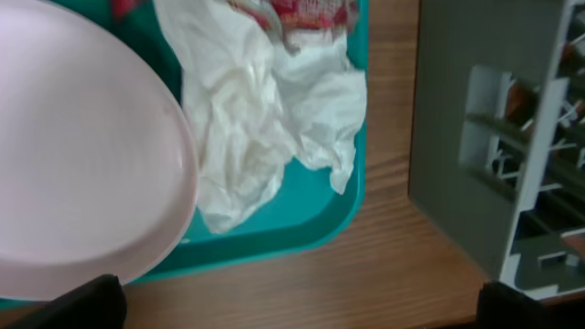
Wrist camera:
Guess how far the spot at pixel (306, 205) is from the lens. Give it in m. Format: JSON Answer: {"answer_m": 0.274}
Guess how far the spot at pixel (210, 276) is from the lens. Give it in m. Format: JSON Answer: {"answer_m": 0.293}
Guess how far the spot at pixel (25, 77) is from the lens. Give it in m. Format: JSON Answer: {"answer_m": 0.199}
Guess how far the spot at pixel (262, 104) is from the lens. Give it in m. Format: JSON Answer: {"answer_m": 0.196}
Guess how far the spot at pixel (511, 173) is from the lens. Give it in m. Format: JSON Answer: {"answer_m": 0.193}
